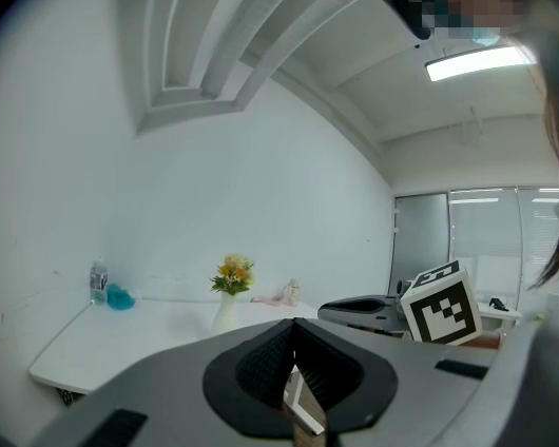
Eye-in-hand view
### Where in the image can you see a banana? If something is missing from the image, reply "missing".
missing

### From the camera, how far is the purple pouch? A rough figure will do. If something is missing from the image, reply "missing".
missing

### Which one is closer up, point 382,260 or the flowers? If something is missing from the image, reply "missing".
the flowers

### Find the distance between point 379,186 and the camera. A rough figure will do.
approx. 2.0 metres

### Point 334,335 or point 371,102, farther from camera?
point 371,102

